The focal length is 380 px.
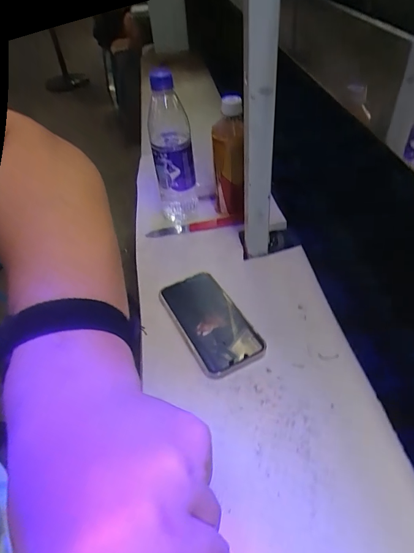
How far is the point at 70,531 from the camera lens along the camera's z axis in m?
0.13

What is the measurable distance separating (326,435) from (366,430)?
0.04 metres

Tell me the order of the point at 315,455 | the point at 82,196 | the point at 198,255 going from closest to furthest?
the point at 82,196, the point at 315,455, the point at 198,255

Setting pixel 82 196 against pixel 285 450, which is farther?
pixel 285 450

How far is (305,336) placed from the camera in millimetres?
473

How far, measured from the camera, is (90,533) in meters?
0.13

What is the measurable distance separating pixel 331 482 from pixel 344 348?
15.4 cm

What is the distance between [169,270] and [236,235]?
131mm

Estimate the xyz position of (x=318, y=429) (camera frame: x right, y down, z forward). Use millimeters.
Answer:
(114, 157, 390)

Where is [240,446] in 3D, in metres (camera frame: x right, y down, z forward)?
(0.034, 0.171, 0.383)

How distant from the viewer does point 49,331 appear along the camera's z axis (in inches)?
8.15

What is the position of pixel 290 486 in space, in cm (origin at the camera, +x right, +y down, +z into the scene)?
(7.8, 19.5, 35.3)

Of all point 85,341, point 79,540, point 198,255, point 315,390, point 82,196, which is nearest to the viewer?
point 79,540

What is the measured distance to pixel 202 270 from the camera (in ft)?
1.88

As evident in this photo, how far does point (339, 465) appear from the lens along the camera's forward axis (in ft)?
1.19

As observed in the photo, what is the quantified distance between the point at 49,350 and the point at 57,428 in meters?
0.05

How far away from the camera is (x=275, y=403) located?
413 mm

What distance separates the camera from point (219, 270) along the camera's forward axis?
0.58 metres

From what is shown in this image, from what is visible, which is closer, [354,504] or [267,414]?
[354,504]

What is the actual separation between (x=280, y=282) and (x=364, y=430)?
22.4 cm

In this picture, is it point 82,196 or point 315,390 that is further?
point 315,390

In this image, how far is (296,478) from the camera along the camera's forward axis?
0.36 meters

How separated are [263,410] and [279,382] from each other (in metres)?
0.04
